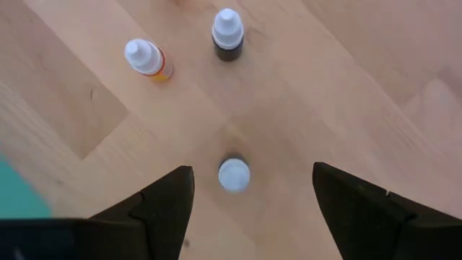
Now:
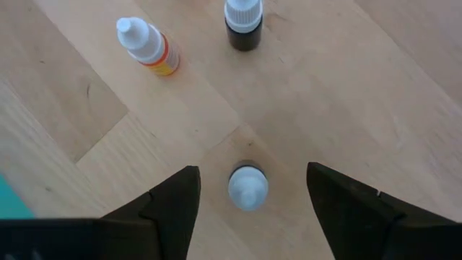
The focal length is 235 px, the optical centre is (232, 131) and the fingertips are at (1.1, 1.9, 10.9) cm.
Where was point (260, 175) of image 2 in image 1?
[244, 165]
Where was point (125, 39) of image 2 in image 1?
[132, 58]
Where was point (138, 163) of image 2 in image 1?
[140, 157]
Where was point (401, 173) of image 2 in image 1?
[355, 161]
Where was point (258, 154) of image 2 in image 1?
[241, 147]
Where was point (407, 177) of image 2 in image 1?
[360, 163]
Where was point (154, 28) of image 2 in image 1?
[154, 47]
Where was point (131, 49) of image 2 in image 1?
[136, 65]
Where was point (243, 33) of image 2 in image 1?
[228, 49]
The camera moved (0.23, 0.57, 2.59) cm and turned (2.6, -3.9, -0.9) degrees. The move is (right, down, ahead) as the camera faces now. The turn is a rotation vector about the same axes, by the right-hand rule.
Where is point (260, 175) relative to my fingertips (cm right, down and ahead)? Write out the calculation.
Match in image 1: (244, 165)
Lens distortion: small
Corrected for the turn = (244, 165) rotated by (-2.6, 3.9, 0.9) degrees = (260, 177)
Parallax in y = 177 - 175 = 2 px, too small to triangulate
Depth by eye ≈ 11.2 cm
Right of the camera = (x - centre x) * depth / focal length = (260 - 232) * 11.2 / 235 = 1.3 cm
Down from the camera = (y - centre y) * depth / focal length = (175 - 131) * 11.2 / 235 = 2.1 cm
From the fingertips = (right, down, depth) - fingertips = (1.3, 2.1, 11.2) - (1.1, 1.9, 10.9) = (0.2, 0.2, 0.3) cm
Would the fingertips close on that exact spot? yes
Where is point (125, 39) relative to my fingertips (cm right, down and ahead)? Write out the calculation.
Match in image 1: (132, 58)
Lens distortion: small
Corrected for the turn = (132, 58) rotated by (-2.6, 3.9, 0.9) degrees = (153, 70)
Parallax in y = 70 - 39 = 31 px
Pixels from centre = 70 - 131 = -61 px
Depth = (focal length * move down - pixels from centre * move ahead) / parallax = (235 * 0.57 - (-61) * 2.59) / 31 = (133.95 - (-157.99)) / 31 = 291.94 / 31 = 9.4 cm
Right of the camera = (x - centre x) * depth / focal length = (125 - 232) * 9.4 / 235 = -4.3 cm
Down from the camera = (y - centre y) * depth / focal length = (39 - 131) * 9.4 / 235 = -3.7 cm
From the fingertips = (right, down, depth) - fingertips = (-4.3, -3.7, 9.4) - (1.1, 1.9, 10.9) = (-5.4, -5.6, -1.5) cm
Would the fingertips close on that exact spot? no
